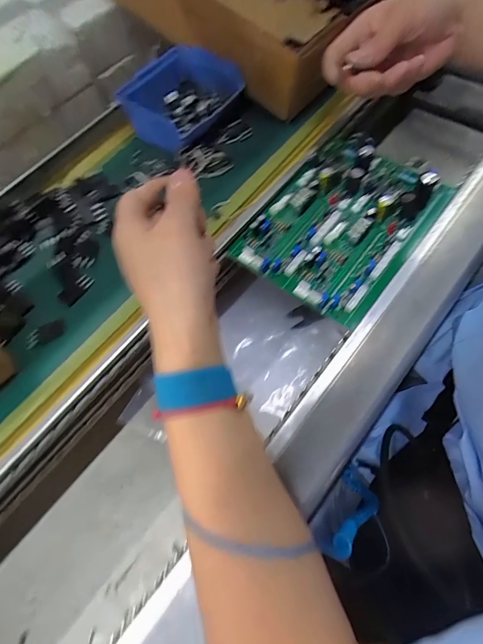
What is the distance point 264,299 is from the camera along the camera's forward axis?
416 mm

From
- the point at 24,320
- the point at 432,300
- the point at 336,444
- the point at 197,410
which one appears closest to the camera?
the point at 197,410

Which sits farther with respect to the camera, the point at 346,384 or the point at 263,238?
the point at 263,238

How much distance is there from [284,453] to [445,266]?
19.7cm

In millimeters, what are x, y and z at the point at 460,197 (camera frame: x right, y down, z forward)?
(197, -112, 322)

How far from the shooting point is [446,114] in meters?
0.545

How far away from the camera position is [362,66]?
31.6 centimetres

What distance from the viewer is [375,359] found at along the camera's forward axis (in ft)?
0.862

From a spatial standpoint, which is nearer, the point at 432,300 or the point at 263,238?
the point at 432,300

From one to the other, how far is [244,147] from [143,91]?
0.125 meters

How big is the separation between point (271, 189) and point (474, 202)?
7.14 inches

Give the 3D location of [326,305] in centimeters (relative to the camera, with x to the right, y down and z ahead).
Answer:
(7.0, -1.4, 29.7)

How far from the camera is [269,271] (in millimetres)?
311

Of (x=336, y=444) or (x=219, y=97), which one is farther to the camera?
(x=219, y=97)

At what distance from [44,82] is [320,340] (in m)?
0.438

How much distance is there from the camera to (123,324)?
0.956ft

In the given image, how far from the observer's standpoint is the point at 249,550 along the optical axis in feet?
0.560

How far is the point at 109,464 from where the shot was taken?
0.359m

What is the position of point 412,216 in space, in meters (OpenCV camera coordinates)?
(0.155, -0.096, 0.326)

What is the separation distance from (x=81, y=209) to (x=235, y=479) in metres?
0.299

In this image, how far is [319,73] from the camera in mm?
375

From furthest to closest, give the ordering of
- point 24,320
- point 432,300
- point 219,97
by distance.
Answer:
point 219,97 > point 24,320 > point 432,300

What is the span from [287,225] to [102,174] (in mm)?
207
